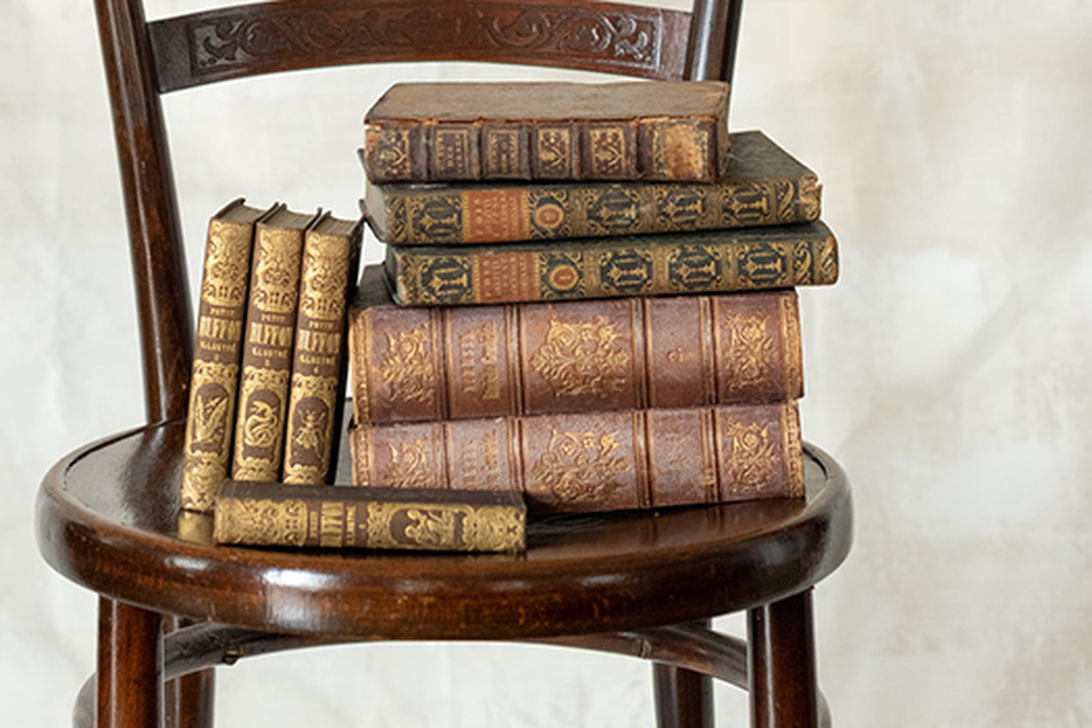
how wide would u say the book spine near x=595, y=456 is
Answer in m. Tell me briefly.
Answer: Edge to edge, the book spine near x=595, y=456 spans 0.05 metres.
The antique leather book near x=600, y=202 — real length in m? Answer in a sentence.
Answer: The longest measurement of the antique leather book near x=600, y=202 is around 0.22 metres.
What is the longest dimension of the chair seat near x=431, y=589 in m? Answer in a sentence.
Answer: The longest side of the chair seat near x=431, y=589 is approximately 0.37 metres.
Roughly how long would you say the book spine near x=595, y=456 is in m? Answer in a sentence.
Answer: A ruler laid along the book spine near x=595, y=456 would read about 0.22 metres.
distance from camera to the antique leather book near x=600, y=202 in m? Answer in a sentence.
Answer: Looking through the camera, the antique leather book near x=600, y=202 is about 1.32 metres away.
Estimate depth: the book spine near x=595, y=456. Answer in m. Answer in a sentence.
Answer: The photo places the book spine near x=595, y=456 at a depth of 1.35 metres.
